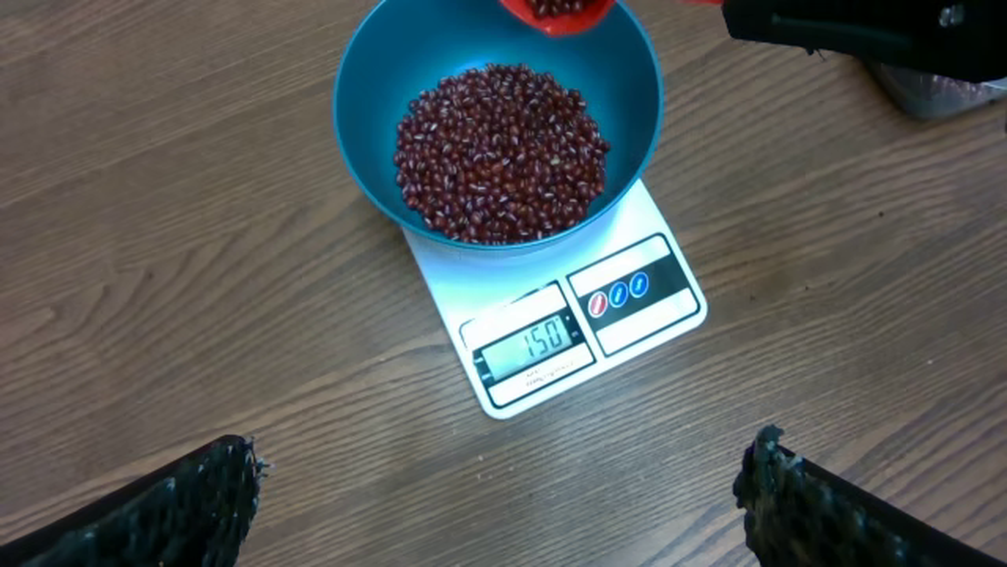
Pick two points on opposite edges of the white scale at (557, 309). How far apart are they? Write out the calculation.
Physical span ~ 15.3 cm
Edge pixels: (447, 329), (668, 226)
Span in the image = sqrt((668 - 447)**2 + (329 - 226)**2) = 244 px
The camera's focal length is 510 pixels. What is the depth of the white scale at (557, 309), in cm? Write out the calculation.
Depth = focal length * physical span / span in the image = 510 * 15.3 / 244 = 32.0 cm
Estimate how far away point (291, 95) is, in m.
0.381
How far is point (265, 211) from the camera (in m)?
0.358
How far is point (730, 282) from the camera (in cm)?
33.4
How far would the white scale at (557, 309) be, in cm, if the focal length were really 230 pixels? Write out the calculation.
Depth = focal length * physical span / span in the image = 230 * 15.3 / 244 = 14.4 cm
